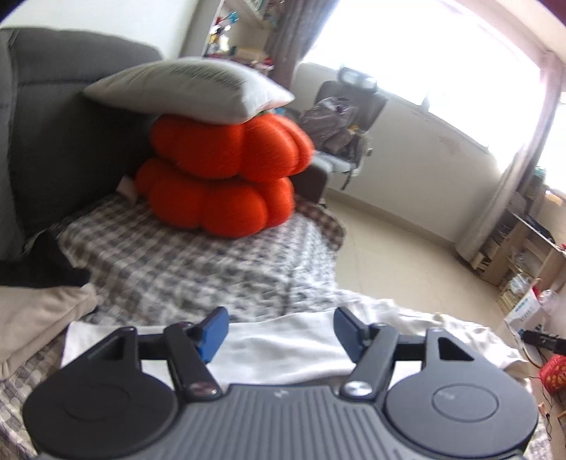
Check whether the distance from the camera to the spot at [383, 64] exceeds 4000 millimeters. True or false?
Answer: False
If I drew a straight line from the spot at [413, 219] to the spot at [383, 64], how long would it be?
Answer: About 1436 millimeters
quick q: the spot at [480, 92] under 3100 millimeters from the cam? True or false?
Answer: True
Please compute the straight-line distance between the spot at [155, 275] and the spot at [480, 92].
Answer: About 2814 millimeters
